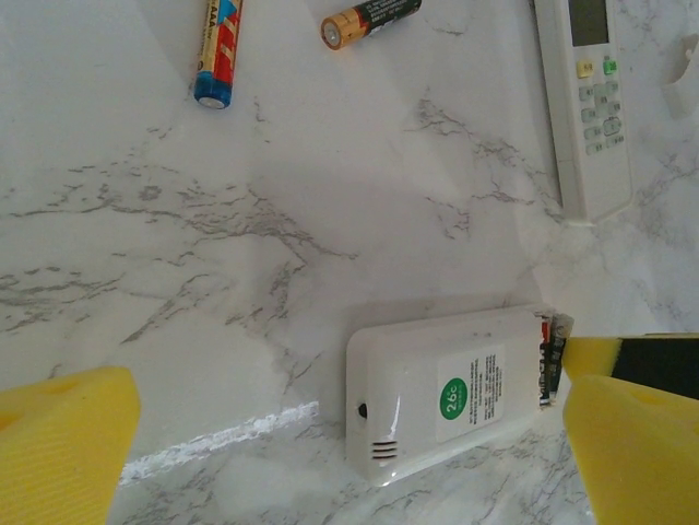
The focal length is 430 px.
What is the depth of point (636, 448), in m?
0.073
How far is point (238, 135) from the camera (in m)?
0.131
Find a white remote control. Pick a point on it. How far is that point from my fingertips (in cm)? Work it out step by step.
Where the fingertips would meet: pixel (352, 394), depth ≈ 9.5 cm
White remote control: pixel (448, 395), depth ≈ 16.0 cm
Forward = object depth − fingertip depth = 16.0 − 9.5 = 6.5 cm
Right of the fingertips ≈ 3.7 cm
Down from the fingertips ≈ 2.1 cm
Distance = √(forward² + right² + down²) = √(6.5² + 3.7² + 2.1²) = 7.8 cm
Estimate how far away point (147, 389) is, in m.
0.120
